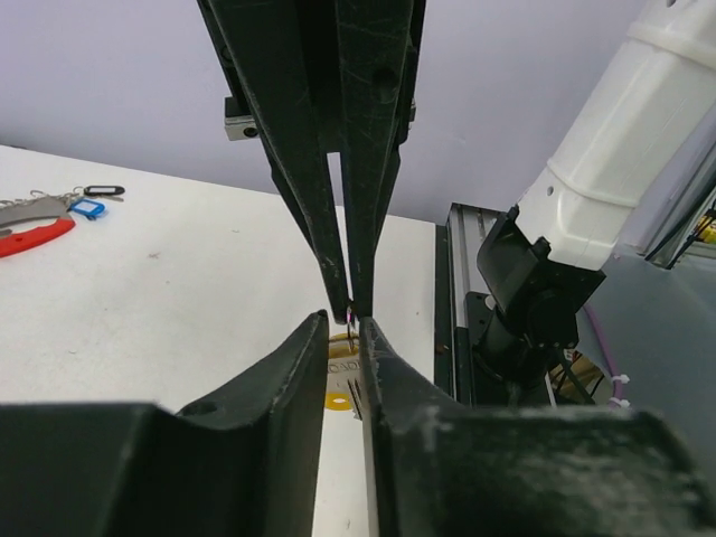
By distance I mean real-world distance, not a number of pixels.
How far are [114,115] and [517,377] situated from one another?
0.650 metres

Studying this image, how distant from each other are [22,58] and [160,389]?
57.0 cm

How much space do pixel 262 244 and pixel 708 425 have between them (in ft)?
1.595

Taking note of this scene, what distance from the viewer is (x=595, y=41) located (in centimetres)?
50.6

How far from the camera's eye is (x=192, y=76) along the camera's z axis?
0.596 metres

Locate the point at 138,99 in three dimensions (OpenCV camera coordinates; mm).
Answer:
(-312, -250, 625)

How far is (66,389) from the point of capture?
1.131 ft

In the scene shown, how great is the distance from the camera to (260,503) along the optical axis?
0.062 metres

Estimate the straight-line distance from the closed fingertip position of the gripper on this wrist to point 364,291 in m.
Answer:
0.014

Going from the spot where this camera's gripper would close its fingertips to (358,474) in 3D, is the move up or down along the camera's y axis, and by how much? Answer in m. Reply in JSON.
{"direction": "down", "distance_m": 0.130}

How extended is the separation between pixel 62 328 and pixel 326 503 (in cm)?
28.3

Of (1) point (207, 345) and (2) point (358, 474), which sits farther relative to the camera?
(1) point (207, 345)

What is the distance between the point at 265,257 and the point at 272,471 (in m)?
0.461

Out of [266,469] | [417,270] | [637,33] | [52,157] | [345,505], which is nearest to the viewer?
[266,469]

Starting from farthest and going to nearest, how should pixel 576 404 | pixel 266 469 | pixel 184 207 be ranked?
pixel 184 207 > pixel 576 404 > pixel 266 469

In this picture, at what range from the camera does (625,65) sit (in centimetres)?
25.8

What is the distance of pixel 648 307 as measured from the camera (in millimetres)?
526

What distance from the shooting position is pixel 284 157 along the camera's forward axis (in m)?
0.132

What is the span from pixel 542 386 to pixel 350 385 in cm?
29.2

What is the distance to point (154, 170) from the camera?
687 millimetres

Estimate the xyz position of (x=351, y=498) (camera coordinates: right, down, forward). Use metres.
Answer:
(-0.003, 0.158, 0.307)

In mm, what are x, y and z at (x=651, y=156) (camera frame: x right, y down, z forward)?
(183, -72, 268)

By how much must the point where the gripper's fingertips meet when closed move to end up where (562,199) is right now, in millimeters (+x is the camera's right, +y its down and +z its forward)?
(145, -67, 148)

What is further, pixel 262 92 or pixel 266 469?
pixel 262 92

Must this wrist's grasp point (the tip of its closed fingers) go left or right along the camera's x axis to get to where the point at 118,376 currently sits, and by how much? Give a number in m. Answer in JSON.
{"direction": "left", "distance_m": 0.191}

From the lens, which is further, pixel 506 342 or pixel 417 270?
pixel 417 270

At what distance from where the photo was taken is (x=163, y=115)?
633 mm
